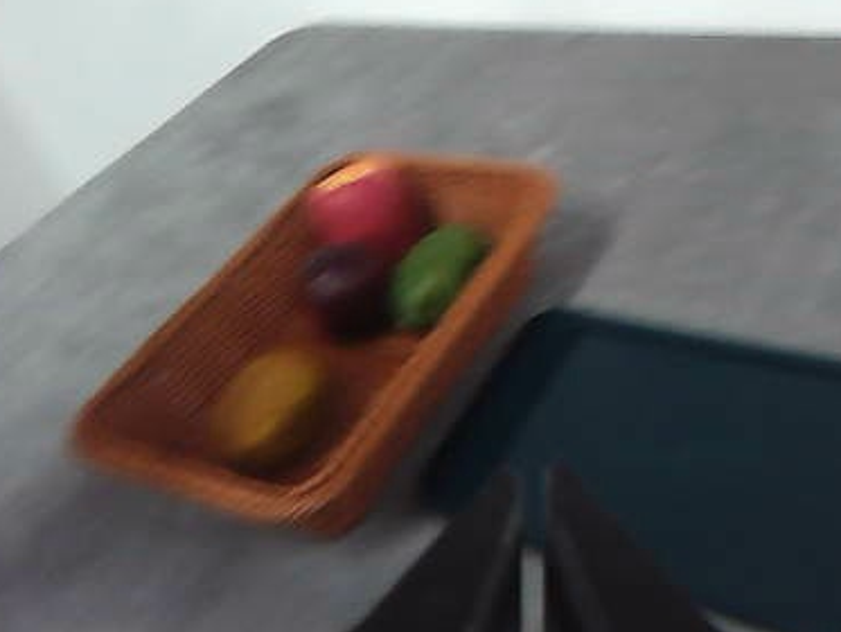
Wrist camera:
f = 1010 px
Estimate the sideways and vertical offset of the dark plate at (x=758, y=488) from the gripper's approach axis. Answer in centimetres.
11.3 centimetres right, 21.4 centimetres down.

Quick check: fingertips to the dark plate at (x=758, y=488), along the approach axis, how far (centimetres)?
Roughly 31.8 centimetres.

